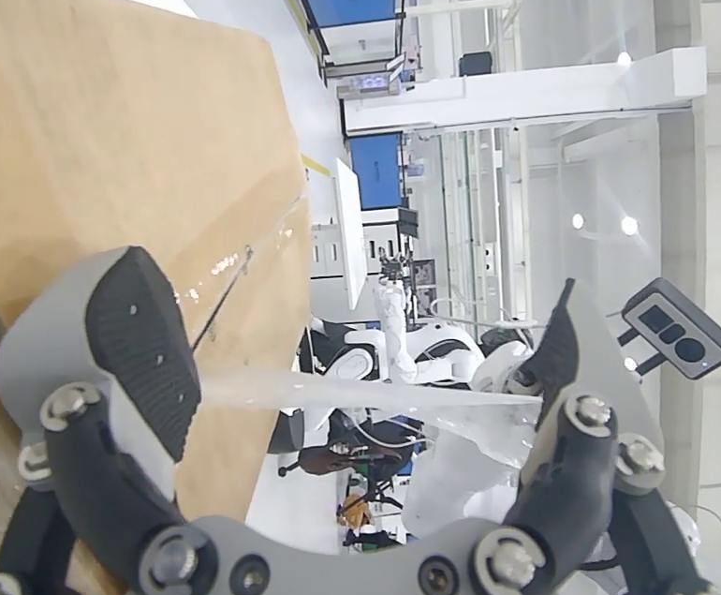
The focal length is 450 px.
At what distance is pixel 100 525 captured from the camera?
64mm

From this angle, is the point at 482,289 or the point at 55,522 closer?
the point at 55,522

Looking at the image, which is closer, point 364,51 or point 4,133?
point 4,133

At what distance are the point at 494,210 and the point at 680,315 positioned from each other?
6.970 metres

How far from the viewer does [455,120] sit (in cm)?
609.6

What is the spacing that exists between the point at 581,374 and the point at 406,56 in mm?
6642

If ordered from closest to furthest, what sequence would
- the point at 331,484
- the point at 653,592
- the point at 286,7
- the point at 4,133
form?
the point at 653,592 → the point at 4,133 → the point at 286,7 → the point at 331,484

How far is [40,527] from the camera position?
75 mm

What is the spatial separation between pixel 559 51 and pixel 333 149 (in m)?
3.486

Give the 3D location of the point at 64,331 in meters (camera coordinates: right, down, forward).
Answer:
(-0.053, 0.006, 0.078)

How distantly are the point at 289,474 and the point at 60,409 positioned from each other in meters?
3.428

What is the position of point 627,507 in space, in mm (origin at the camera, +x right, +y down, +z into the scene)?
(46, 37, 80)

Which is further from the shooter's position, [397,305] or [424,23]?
[424,23]

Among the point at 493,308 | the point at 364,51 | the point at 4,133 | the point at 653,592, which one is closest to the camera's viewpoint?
the point at 653,592

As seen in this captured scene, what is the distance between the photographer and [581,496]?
0.071 meters

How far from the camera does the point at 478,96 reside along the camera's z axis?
597.1cm

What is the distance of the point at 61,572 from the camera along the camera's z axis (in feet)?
0.243

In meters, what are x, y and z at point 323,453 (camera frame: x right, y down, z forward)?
(-0.245, 1.041, 3.071)

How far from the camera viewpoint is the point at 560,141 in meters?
6.453

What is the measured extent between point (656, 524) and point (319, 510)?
4452mm

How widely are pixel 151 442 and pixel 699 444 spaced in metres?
7.612

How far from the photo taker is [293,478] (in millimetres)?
3319

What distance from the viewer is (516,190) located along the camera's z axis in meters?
6.773
